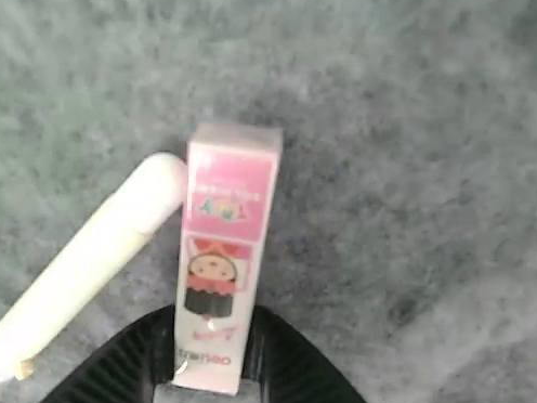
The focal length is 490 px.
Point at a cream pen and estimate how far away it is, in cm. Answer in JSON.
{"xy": [62, 306], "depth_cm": 10.9}
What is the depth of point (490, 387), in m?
0.123
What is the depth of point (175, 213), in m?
0.105
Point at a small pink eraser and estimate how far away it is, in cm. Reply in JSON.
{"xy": [223, 256], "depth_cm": 9.5}
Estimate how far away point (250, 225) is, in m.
0.090
